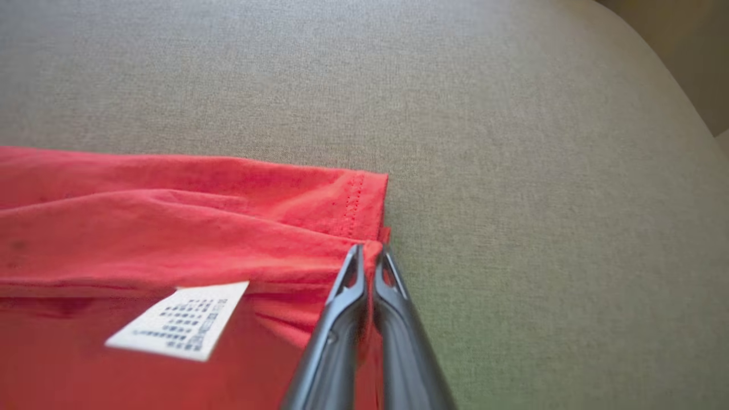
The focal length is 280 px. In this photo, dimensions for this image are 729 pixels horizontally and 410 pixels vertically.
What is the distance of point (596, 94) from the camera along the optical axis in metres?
0.239

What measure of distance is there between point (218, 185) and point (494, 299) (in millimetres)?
163

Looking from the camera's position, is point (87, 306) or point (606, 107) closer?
point (87, 306)

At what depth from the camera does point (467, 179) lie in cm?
18.3

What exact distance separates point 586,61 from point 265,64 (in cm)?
29.9

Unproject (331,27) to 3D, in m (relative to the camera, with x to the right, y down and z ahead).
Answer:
(-0.029, -0.174, 0.240)

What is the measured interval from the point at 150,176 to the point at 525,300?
215mm

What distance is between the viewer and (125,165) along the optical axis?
5.71 inches

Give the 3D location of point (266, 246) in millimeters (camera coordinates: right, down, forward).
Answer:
(-46, 9, 132)

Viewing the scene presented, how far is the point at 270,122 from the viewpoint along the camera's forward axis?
18.6cm

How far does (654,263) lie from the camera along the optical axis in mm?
172

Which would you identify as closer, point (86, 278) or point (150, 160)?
point (86, 278)

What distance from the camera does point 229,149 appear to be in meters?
0.175

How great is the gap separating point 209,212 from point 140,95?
0.127 meters

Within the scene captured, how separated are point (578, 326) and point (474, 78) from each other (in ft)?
0.637

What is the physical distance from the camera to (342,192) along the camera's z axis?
0.148 metres

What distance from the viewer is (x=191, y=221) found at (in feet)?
0.433

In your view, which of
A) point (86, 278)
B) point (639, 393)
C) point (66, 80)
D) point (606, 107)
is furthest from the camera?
point (606, 107)

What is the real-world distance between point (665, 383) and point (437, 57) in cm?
26.9

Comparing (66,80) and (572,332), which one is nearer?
(572,332)

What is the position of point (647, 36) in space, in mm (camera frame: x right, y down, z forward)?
(410, -279, 379)

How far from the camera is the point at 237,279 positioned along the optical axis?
0.404ft

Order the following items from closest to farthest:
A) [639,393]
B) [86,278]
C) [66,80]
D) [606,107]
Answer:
1. [86,278]
2. [639,393]
3. [66,80]
4. [606,107]
